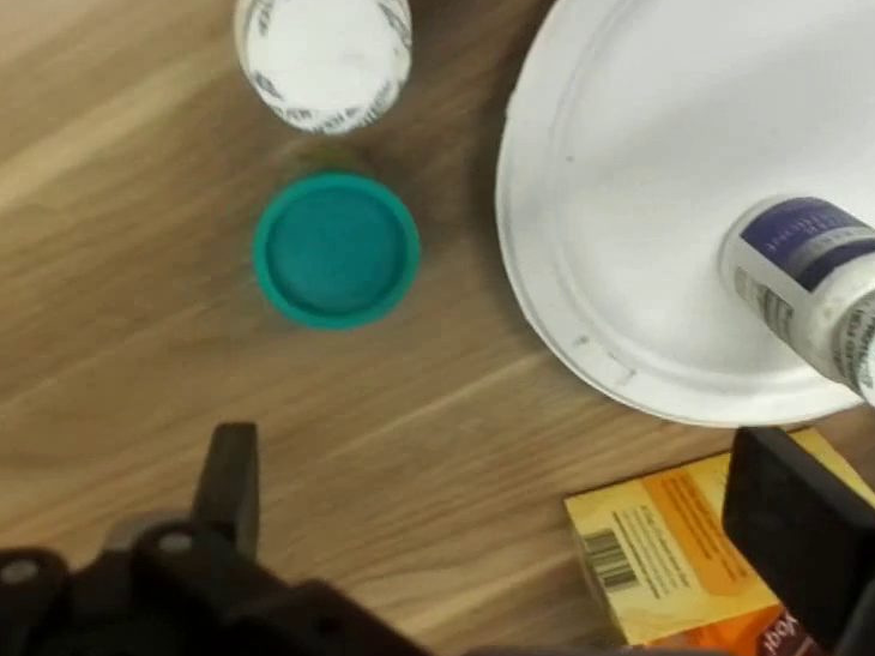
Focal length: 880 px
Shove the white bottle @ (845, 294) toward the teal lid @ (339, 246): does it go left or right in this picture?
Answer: Left.
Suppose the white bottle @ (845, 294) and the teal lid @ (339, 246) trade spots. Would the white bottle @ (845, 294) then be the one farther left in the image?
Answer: Yes.
